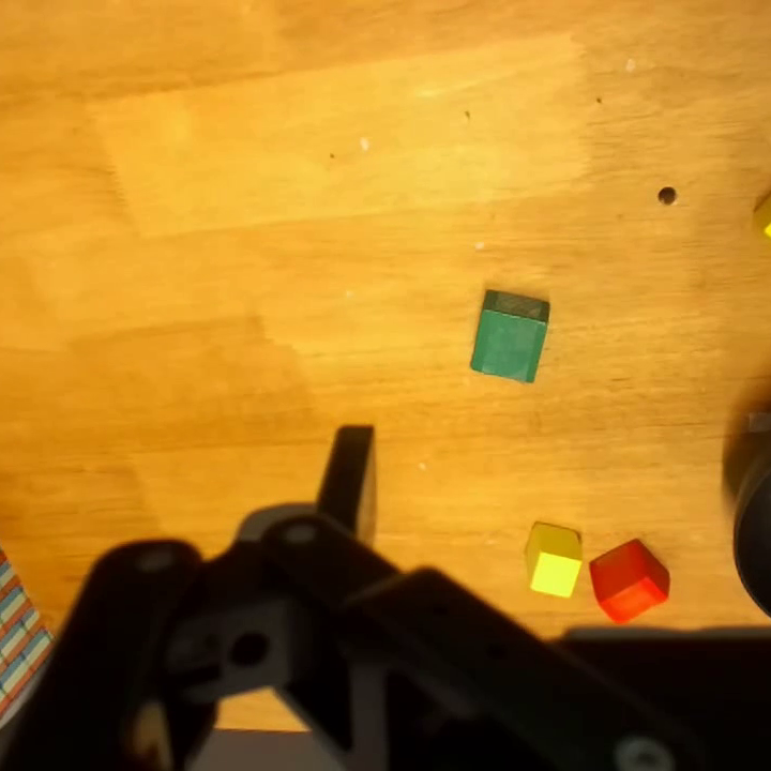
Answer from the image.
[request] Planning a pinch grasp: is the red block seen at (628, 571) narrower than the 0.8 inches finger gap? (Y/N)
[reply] N
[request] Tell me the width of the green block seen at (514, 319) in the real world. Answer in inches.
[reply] The span of the green block seen at (514, 319) from edge to edge is 1.4 inches.
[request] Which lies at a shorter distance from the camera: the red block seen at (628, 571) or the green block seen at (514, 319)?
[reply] Between the red block seen at (628, 571) and the green block seen at (514, 319), the one closer to the camera is the green block.
